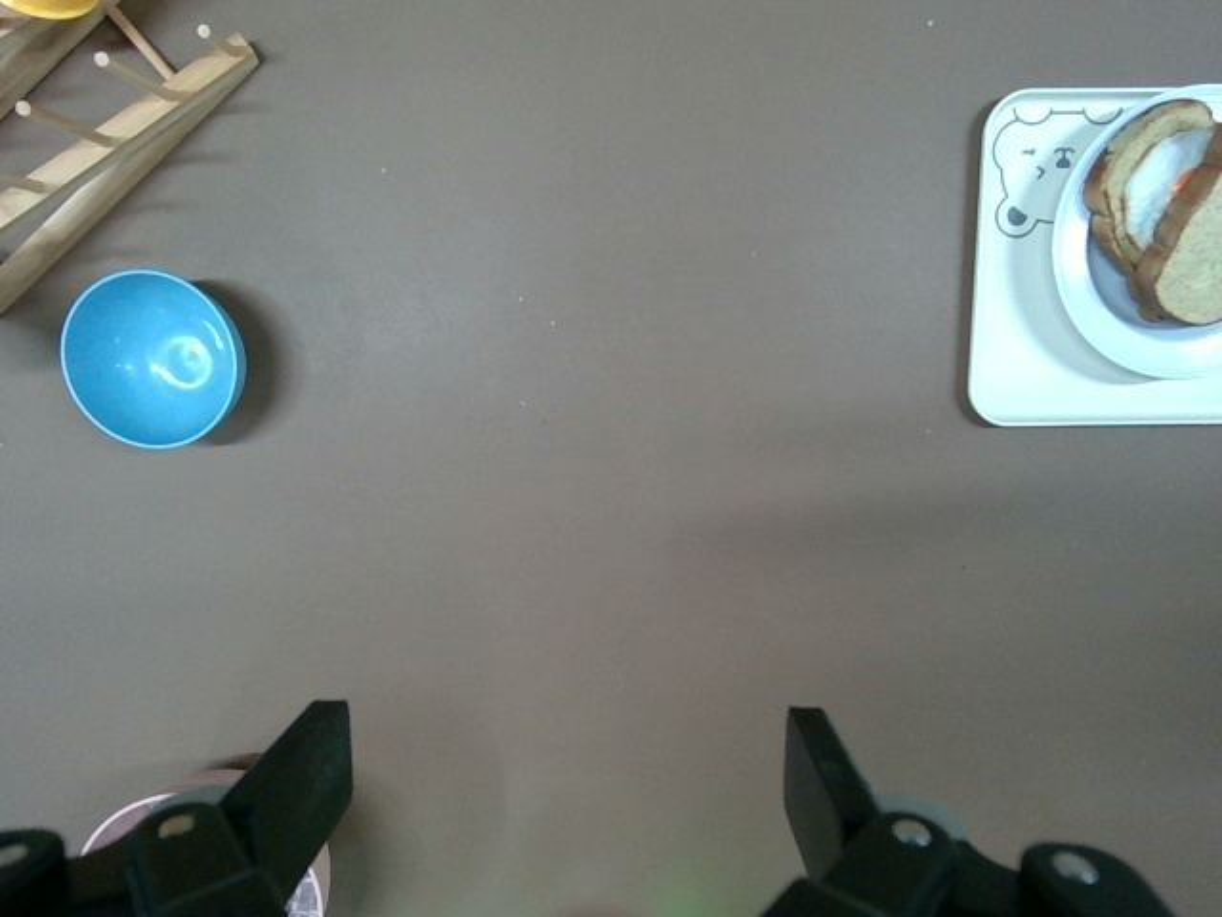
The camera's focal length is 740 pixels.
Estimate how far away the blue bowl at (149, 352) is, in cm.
58.3
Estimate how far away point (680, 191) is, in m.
0.60
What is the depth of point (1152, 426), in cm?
63.0
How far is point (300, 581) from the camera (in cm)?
64.3
